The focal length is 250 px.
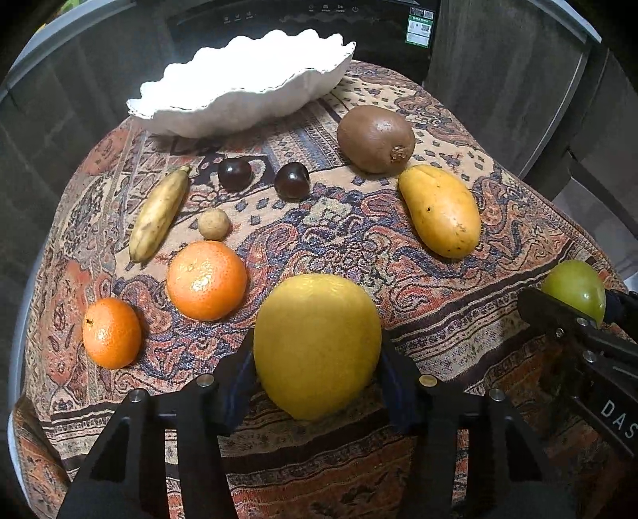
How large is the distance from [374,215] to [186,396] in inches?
6.06

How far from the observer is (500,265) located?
0.466ft

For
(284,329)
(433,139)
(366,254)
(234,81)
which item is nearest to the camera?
(284,329)

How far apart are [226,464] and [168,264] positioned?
0.459ft

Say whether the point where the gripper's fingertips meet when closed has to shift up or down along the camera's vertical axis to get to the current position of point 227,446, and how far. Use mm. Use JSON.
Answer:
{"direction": "down", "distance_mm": 62}

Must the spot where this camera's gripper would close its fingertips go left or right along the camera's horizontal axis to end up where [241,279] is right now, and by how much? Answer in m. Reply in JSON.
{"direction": "left", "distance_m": 0.040}

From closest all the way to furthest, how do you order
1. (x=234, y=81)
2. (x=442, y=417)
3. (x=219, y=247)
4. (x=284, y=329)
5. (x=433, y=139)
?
(x=442, y=417) < (x=284, y=329) < (x=219, y=247) < (x=433, y=139) < (x=234, y=81)

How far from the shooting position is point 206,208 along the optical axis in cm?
17.9

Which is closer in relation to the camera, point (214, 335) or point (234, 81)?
point (214, 335)

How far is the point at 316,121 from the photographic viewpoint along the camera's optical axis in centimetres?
22.2

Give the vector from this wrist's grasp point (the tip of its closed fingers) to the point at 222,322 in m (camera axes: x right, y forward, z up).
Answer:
(-0.055, 0.007, 0.004)

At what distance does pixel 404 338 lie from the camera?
12.8 centimetres

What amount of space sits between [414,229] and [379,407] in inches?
4.56

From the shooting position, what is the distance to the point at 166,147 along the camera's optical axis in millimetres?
226

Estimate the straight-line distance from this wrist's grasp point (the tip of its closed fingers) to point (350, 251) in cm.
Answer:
5.7

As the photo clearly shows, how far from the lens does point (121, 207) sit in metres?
0.189

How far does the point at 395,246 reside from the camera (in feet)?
0.508

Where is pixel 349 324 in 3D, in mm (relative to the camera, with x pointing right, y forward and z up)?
(12, 86, -19)

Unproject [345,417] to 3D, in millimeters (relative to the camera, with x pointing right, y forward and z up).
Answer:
(16, 111, -76)

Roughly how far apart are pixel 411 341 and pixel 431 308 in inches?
0.96

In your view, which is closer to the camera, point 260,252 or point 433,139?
point 260,252

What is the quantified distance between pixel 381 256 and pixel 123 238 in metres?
0.220

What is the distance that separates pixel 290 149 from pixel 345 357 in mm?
190

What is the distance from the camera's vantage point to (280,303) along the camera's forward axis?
0.091 metres

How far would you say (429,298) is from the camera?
0.137 m

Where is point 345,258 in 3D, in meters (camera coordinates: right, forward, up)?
(0.019, 0.151, 0.008)

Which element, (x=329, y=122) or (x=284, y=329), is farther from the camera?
(x=329, y=122)
